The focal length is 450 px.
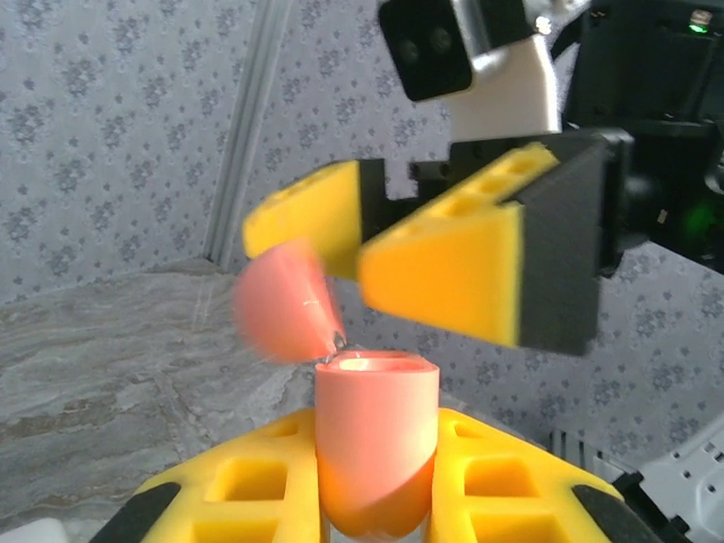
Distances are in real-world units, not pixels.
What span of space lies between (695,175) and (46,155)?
67.9 centimetres

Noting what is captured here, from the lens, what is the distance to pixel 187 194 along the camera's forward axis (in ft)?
2.668

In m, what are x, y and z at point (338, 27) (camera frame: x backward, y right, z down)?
(-0.750, -0.049, -0.416)

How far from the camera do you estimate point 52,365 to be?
50.2 cm

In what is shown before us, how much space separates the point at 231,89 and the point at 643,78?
2.470 ft

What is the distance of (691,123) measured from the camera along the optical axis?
0.200 meters

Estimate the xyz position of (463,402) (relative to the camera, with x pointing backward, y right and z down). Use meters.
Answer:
(-0.717, 0.155, 0.210)

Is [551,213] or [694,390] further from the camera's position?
[694,390]

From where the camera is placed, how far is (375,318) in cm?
83.4

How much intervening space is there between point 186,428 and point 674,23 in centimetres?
52.4

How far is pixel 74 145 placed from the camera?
1.936 ft

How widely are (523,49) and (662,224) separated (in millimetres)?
130

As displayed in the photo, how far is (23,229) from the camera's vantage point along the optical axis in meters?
0.575

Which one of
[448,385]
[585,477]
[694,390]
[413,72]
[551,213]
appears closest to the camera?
[585,477]

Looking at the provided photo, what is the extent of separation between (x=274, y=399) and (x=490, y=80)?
0.500 meters

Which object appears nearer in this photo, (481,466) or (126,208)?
(481,466)

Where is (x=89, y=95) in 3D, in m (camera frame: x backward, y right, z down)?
(-0.581, -0.368, -0.234)

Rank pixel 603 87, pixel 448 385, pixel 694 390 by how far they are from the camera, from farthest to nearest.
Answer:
1. pixel 448 385
2. pixel 694 390
3. pixel 603 87

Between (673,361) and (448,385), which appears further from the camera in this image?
(448,385)

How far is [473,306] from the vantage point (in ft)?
0.346

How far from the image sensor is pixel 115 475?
0.408m

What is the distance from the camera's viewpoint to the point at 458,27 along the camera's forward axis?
15.6 centimetres

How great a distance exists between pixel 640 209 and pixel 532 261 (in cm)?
14.3
